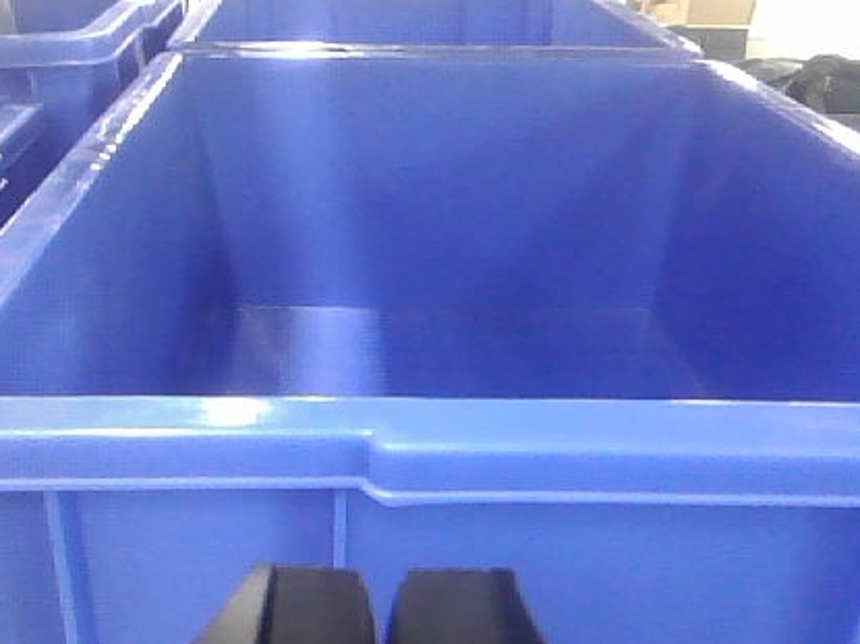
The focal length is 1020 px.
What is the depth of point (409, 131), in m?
0.64
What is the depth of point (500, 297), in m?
0.69
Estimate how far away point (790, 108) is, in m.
0.51
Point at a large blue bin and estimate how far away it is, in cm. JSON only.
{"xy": [363, 9], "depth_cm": 102.0}
